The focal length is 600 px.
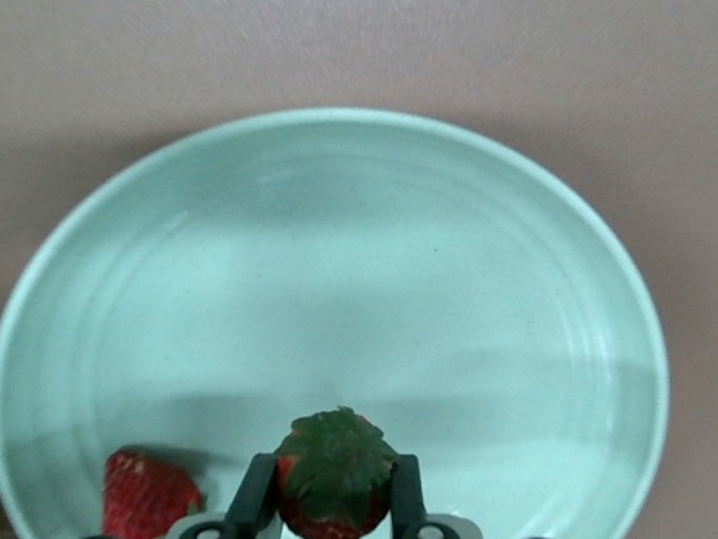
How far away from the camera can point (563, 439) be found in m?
0.20

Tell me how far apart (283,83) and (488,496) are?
155 mm

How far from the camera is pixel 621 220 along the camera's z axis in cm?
18.7

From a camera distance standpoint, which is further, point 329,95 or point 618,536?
point 618,536

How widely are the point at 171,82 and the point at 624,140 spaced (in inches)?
5.29

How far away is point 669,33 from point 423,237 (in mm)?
92

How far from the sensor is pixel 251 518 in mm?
128

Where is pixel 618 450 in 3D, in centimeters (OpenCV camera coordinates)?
(8.5, 5.9, 19.3)

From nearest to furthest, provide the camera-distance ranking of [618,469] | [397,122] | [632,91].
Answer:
[397,122]
[632,91]
[618,469]

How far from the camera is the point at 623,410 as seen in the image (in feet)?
0.62

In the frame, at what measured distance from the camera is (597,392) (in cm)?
19.2

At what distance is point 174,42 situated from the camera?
0.534ft

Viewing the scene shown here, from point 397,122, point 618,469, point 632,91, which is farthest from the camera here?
point 618,469

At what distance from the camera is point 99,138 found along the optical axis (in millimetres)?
170

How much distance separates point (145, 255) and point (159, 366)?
3.8 centimetres

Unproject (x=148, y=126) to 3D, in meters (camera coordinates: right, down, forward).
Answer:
(-0.060, -0.041, 0.170)

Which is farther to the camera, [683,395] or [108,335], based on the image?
[683,395]

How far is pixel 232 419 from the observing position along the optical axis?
0.646 feet

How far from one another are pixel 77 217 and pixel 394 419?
116mm

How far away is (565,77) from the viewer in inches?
6.74

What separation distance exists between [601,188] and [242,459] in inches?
5.78

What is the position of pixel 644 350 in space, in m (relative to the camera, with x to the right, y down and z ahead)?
(0.086, 0.024, 0.177)
